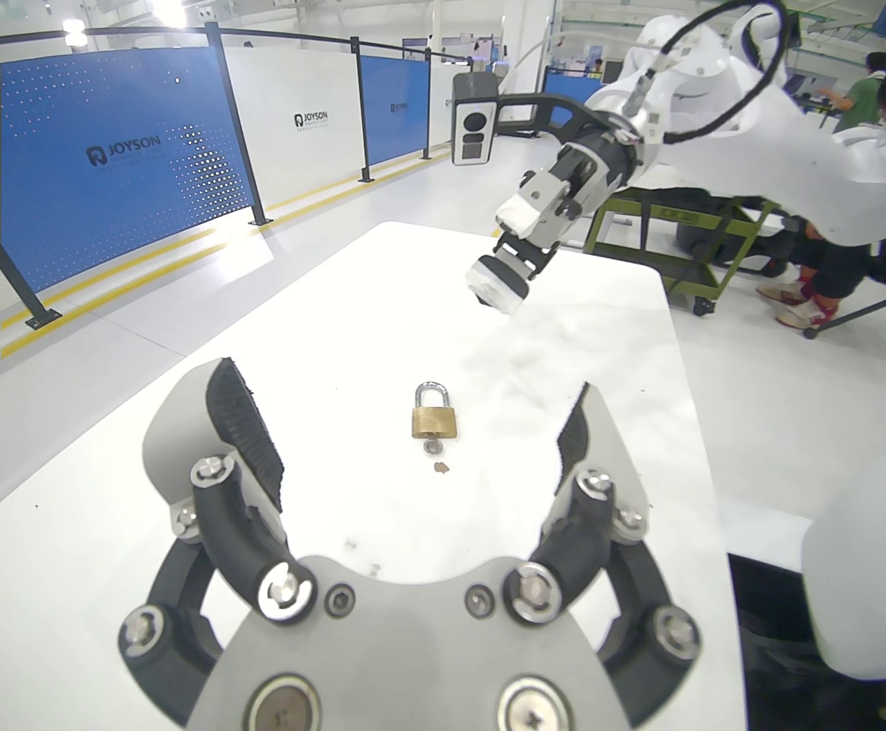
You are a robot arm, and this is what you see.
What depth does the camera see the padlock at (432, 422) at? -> 328 millimeters
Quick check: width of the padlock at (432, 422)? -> 41 millimeters
